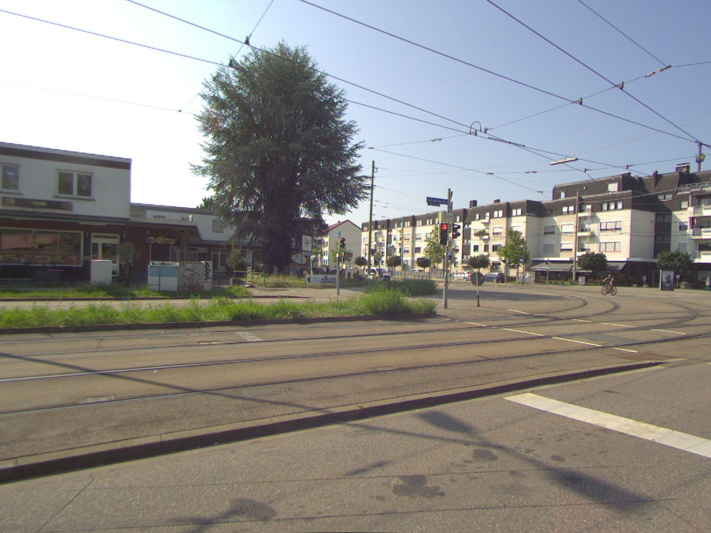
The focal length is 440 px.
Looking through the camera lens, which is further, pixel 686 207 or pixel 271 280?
pixel 686 207

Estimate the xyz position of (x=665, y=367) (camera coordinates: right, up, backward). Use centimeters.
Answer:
(510, -159, -727)

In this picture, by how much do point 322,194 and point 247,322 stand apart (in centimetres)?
2579

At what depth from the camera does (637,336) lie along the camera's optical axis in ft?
35.0

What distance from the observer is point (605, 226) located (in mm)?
62510

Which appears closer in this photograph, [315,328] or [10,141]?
[315,328]

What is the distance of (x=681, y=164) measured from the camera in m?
64.5

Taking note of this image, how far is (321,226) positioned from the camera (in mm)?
37721

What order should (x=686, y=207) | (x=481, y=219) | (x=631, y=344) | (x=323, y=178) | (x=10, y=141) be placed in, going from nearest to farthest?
(x=631, y=344), (x=10, y=141), (x=323, y=178), (x=686, y=207), (x=481, y=219)

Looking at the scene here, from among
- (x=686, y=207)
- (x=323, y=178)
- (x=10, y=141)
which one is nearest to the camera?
(x=10, y=141)

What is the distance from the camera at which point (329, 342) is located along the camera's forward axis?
8.41 meters

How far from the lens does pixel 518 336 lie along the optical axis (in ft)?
33.6

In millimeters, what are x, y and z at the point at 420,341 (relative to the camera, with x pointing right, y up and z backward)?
(1326, -1492, -9030)

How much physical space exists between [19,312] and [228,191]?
27.3 m

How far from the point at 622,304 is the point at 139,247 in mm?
27744

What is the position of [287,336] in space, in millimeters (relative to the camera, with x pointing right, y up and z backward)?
(-1434, -1412, -9197)

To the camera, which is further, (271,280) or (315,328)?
(271,280)

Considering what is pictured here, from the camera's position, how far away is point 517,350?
856cm

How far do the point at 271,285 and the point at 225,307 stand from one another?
49.3 ft

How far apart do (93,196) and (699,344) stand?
88.1ft

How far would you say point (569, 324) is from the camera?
1274cm

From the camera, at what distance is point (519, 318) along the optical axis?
1392cm

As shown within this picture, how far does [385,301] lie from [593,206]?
61237 mm
